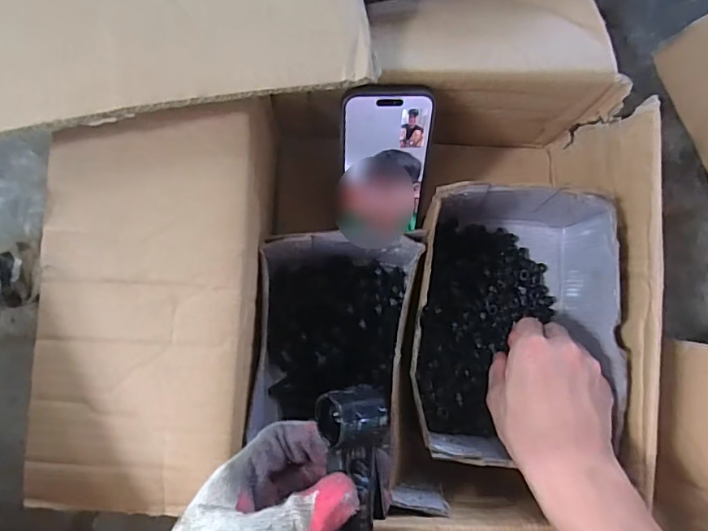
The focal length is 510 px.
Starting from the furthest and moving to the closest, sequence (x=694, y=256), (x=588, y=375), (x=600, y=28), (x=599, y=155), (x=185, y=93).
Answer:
(x=694, y=256) > (x=599, y=155) > (x=600, y=28) > (x=588, y=375) > (x=185, y=93)

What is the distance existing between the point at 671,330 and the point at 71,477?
21.26 inches

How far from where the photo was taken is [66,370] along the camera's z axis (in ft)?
1.10

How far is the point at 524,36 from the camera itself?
0.40 meters

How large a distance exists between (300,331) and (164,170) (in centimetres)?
18.3

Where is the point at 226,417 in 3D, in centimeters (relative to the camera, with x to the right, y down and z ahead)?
(-8.4, 10.0, 33.3)

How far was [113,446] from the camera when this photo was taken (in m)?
0.33

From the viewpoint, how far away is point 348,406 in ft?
0.93

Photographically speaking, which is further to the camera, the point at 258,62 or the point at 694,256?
the point at 694,256

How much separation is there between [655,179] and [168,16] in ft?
1.19

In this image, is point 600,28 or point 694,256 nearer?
point 600,28

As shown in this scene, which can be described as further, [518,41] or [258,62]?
[518,41]

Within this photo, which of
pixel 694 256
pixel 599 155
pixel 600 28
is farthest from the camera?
pixel 694 256

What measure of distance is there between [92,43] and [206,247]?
15.0 cm

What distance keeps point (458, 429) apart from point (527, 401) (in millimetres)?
93

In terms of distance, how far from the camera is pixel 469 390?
44.3 cm

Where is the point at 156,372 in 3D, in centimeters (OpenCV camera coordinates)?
(-13.0, 7.0, 33.4)

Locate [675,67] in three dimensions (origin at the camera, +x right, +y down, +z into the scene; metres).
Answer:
(0.316, -0.195, 0.501)

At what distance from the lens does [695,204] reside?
0.53 metres

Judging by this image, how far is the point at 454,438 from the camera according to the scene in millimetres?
419

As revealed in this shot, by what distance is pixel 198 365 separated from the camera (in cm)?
33.6

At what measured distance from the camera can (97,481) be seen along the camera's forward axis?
1.086 ft

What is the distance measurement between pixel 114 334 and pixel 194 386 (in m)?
0.06
